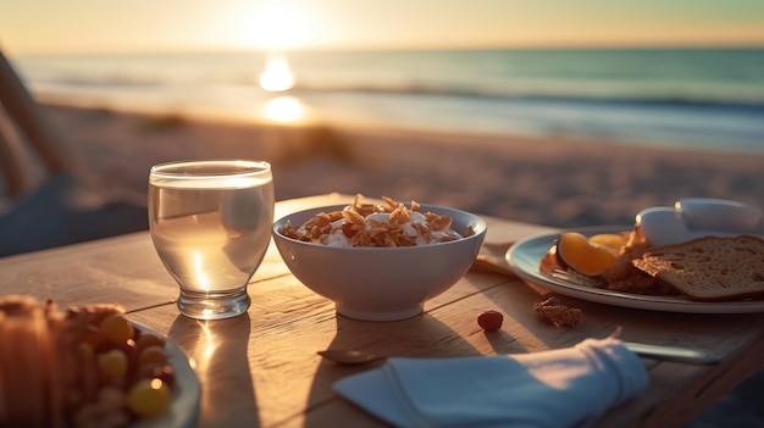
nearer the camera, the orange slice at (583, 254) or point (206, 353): Point (206, 353)
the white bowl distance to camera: 77 cm
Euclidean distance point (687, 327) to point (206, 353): 33 cm
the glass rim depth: 83 cm
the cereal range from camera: 79 cm
